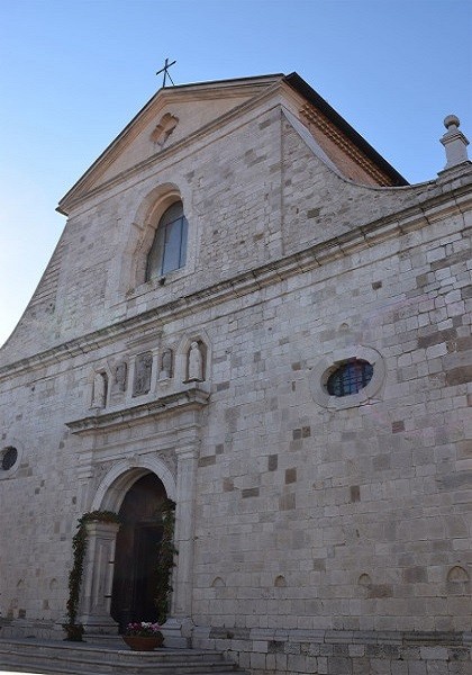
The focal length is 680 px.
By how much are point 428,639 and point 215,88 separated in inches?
457

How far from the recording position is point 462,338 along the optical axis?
29.2 ft

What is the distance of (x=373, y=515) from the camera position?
888cm

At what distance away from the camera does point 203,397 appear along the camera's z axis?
1161 cm

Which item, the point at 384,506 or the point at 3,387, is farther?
the point at 3,387

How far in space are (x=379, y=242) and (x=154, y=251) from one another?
6.50 meters

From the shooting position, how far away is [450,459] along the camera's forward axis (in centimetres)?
845

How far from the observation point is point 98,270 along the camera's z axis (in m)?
15.7

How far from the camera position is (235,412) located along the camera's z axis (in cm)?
1113

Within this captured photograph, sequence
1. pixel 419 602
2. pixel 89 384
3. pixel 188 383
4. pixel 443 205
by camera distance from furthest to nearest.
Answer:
pixel 89 384 > pixel 188 383 > pixel 443 205 > pixel 419 602

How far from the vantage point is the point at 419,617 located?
811cm

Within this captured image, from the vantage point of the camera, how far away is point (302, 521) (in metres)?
9.59

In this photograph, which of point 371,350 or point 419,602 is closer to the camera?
point 419,602

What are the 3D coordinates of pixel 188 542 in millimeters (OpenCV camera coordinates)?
(-758, 3256, 10836)

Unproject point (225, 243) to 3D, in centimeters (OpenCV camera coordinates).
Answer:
(-20, -179, 1302)

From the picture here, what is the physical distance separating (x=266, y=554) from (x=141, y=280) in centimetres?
727

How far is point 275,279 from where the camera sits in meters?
11.5

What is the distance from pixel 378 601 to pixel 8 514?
29.0ft

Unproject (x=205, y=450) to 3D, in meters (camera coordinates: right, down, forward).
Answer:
(-0.51, 1.88, 11.34)

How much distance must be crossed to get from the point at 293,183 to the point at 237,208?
1322 mm

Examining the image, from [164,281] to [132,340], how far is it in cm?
137

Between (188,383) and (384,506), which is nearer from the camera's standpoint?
(384,506)

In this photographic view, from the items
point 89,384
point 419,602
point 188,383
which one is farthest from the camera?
point 89,384
